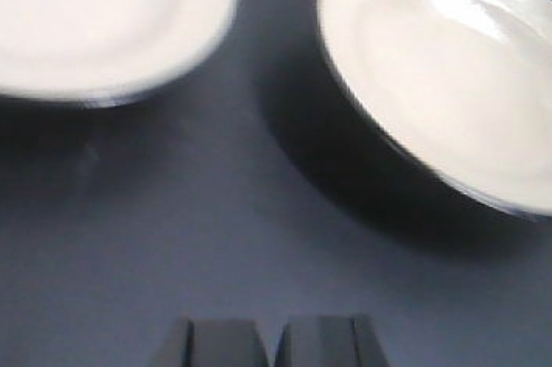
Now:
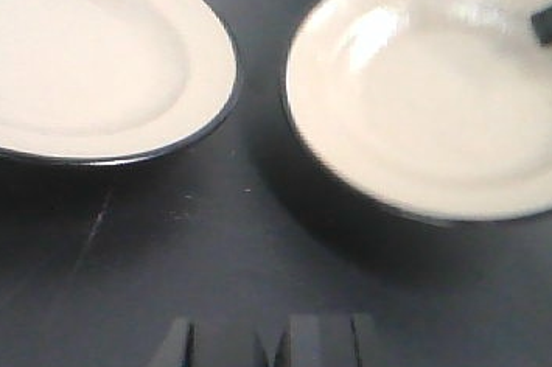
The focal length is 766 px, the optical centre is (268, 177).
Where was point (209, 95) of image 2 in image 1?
[204, 13]
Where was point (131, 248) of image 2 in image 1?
[125, 184]
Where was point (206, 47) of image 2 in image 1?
out of view
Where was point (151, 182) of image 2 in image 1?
[142, 109]
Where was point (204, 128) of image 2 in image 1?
[200, 52]
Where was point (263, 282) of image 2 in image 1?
[267, 216]
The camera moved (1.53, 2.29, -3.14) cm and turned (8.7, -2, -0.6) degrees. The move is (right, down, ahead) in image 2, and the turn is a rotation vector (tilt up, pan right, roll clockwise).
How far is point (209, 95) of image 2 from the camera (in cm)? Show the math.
In image 1: (204, 13)
Lens distortion: small
Corrected for the turn = (204, 13) rotated by (-8.7, 2, 0.6) degrees = (233, 131)
Disparity in y = 131 - 95 = 36 px
Pixels from centre = 131 - 177 = -46 px
Depth = (focal length * move down - pixels from centre * move ahead) / disparity = (766 * 2.29 - (-46) * (-3.14)) / 36 = (1754.14 - 144.44) / 36 = 1609.7 / 36 = 44.7 cm
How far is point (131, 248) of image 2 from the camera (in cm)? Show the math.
In image 1: (125, 184)
Lens distortion: small
Corrected for the turn = (125, 184) rotated by (-8.7, 2, 0.6) degrees = (150, 300)
Disparity in y = 300 - 248 = 52 px
Pixels from centre = 300 - 177 = 123 px
Depth = (focal length * move down - pixels from centre * move ahead) / disparity = (766 * 2.29 - 123 * (-3.14)) / 52 = (1754.14 - (-386.22)) / 52 = 2140.36 / 52 = 41.2 cm
